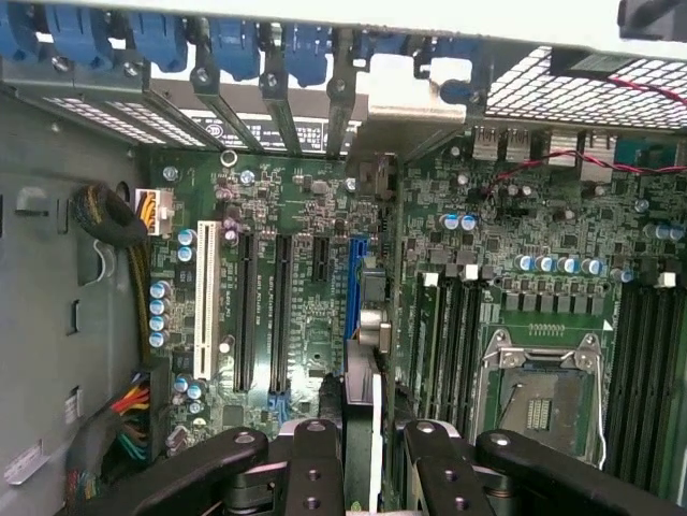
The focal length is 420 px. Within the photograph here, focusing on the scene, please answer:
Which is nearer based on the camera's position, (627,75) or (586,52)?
(586,52)

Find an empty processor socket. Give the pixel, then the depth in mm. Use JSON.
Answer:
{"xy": [537, 403], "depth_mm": 251}

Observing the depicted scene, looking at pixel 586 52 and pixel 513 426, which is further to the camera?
pixel 513 426

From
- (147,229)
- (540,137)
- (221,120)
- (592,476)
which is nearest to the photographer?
(592,476)

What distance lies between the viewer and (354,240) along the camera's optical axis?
9.12 inches

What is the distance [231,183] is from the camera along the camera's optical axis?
0.232m

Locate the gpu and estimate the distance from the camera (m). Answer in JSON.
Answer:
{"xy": [360, 392], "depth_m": 0.131}

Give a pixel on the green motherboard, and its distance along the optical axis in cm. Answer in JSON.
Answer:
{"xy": [302, 215], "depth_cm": 23.6}

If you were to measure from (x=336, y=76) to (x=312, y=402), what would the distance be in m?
0.182

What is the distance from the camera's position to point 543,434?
253 mm

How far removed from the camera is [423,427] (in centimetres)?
10.9

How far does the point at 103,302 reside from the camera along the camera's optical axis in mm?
201

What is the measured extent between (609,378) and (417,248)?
14.5cm

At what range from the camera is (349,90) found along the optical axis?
0.127 m

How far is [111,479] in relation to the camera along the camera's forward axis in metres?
0.191

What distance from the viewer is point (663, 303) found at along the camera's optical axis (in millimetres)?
247

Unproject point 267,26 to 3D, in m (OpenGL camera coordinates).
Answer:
(-0.021, 0.065, -0.116)

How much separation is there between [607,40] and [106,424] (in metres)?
0.223

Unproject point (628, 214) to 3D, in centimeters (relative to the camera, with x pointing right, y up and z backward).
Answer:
(16.8, 2.8, -24.5)

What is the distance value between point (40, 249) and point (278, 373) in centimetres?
13.3
